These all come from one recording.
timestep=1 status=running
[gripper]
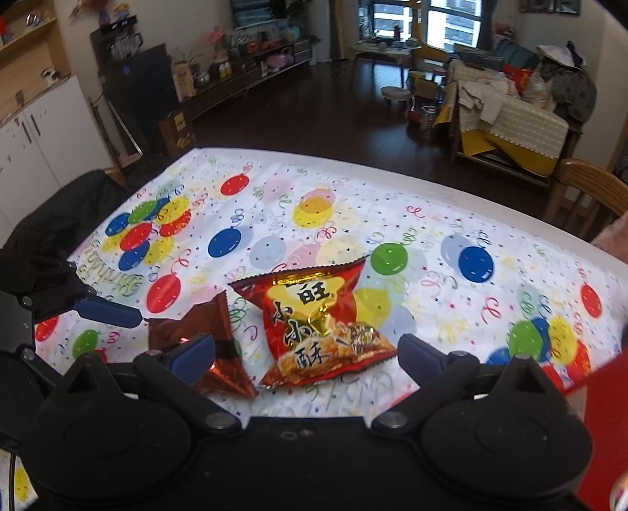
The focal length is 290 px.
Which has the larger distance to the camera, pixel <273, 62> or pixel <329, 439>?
pixel <273, 62>
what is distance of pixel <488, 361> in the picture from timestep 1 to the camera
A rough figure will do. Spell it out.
twenty-one centimetres
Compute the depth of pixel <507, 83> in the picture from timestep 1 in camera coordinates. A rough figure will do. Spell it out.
one hundred twenty-four centimetres
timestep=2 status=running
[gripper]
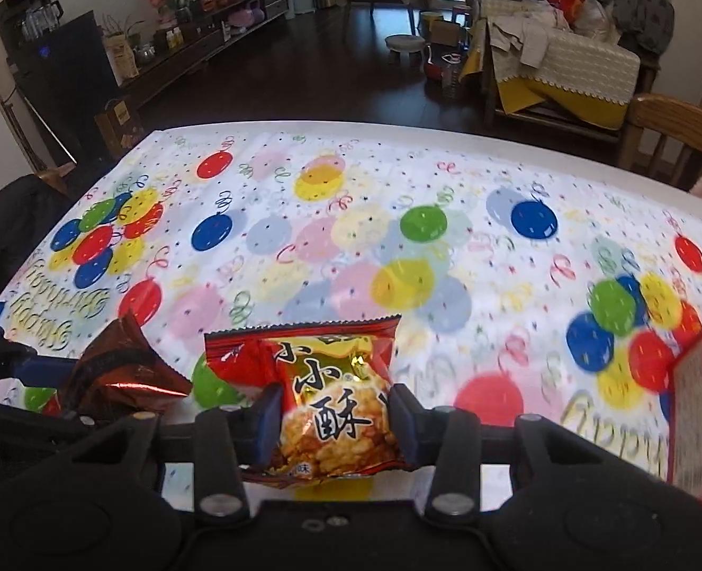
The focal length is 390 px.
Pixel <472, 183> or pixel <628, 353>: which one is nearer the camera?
pixel <628, 353>
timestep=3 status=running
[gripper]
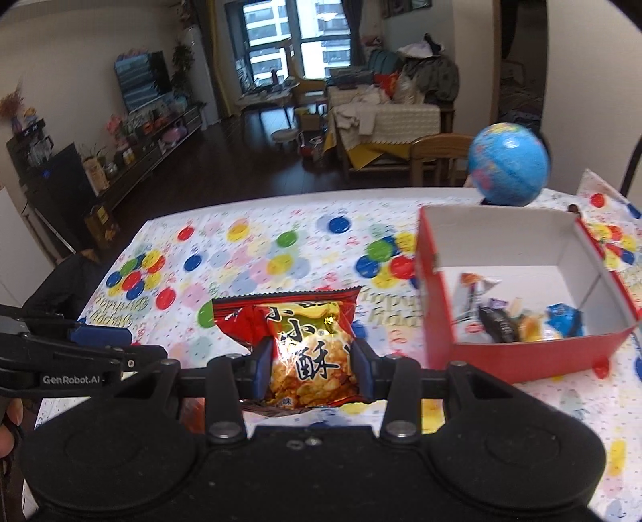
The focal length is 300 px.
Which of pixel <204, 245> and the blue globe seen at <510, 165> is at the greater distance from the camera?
pixel <204, 245>
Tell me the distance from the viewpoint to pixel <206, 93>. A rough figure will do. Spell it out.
three hundred seventy-seven centimetres
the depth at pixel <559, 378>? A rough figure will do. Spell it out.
twenty-seven centimetres
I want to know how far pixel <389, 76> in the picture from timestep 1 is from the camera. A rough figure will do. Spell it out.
two hundred ninety-eight centimetres
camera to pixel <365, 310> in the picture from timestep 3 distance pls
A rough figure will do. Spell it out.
forty centimetres
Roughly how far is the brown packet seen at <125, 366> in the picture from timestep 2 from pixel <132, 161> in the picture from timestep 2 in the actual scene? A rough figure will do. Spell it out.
thirty-six centimetres
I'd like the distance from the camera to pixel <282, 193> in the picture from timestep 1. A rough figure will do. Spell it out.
thirty-seven centimetres
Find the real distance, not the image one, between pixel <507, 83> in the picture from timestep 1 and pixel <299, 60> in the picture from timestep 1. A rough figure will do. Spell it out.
two hundred eighty-four centimetres
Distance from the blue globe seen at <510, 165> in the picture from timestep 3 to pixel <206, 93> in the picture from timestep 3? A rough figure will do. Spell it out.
four hundred seventy-three centimetres
